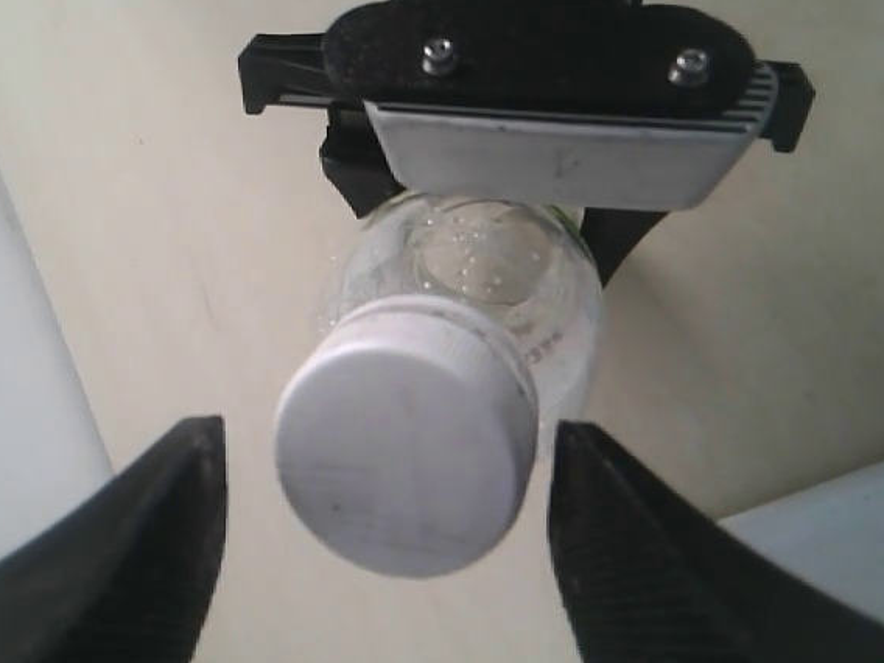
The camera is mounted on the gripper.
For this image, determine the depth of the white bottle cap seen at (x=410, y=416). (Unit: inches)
4.4 in
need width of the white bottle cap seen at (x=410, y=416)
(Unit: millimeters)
40 mm
